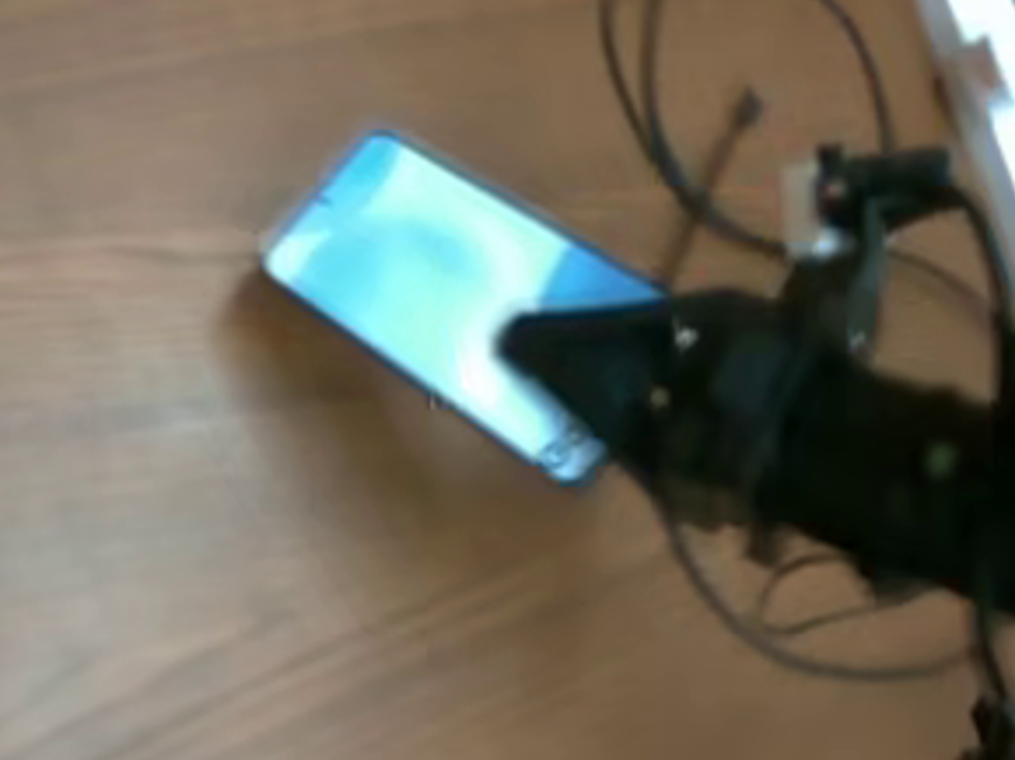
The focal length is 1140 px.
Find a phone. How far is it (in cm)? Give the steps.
Location: (407, 246)
Endpoints: (414, 380), (527, 211)
Apparent size = √((527 − 414)² + (380 − 211)²) = 203 px
Actual size ≈ 7.5 cm
Depth = focal length × actual size ÷ apparent size = 1140 × 7.5 ÷ 203 = 42.1 cm
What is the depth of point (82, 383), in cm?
44.8
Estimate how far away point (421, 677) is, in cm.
47.2
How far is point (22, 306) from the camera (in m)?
0.447
